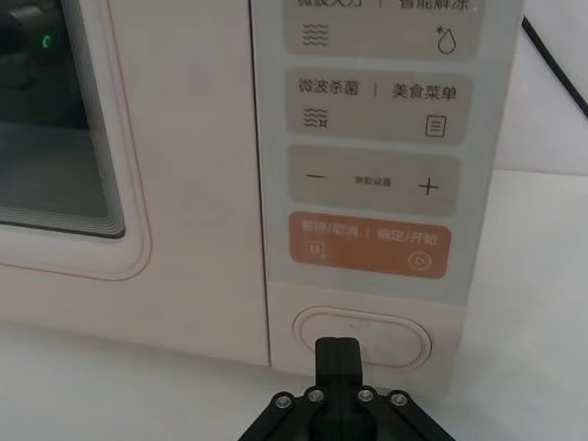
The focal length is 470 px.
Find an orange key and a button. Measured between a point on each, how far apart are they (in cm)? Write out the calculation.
Orange key: pixel (368, 245), depth ≈ 17.1 cm
Button: pixel (391, 331), depth ≈ 18.8 cm
Gap across the image ≈ 3.9 cm
Depth gap = 18.8 - 17.1 = 1.7 cm
Total distance = sqrt(gap across the image^2 + depth gap^2) = sqrt(3.9^2 + 1.7^2) = 4.3 cm
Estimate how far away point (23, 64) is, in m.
0.174
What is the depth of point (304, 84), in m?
0.150
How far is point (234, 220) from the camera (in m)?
0.180
